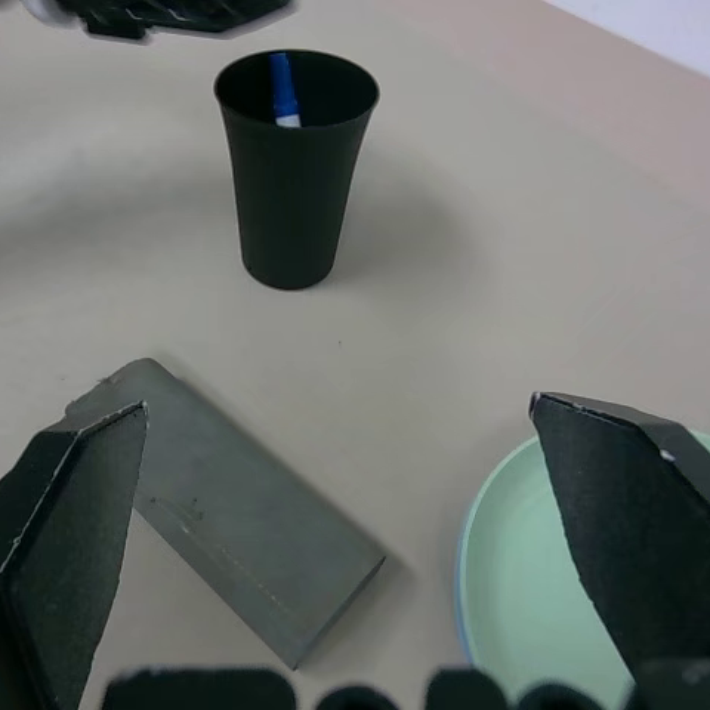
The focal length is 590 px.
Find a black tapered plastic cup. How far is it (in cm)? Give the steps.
Location: (301, 258)
Edge pixels: (248, 269), (307, 51)
Apparent size = sqrt((307 - 248)^2 + (269 - 51)^2) = 226 px
Real size ≈ 12.3 cm
Distance = focal length * real size / apparent size = 590 * 12.3 / 226 = 32.1 cm
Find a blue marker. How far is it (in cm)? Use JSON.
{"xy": [284, 96], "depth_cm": 31.0}
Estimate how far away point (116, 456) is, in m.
0.090
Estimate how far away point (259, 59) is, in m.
0.305
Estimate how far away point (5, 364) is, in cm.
31.0
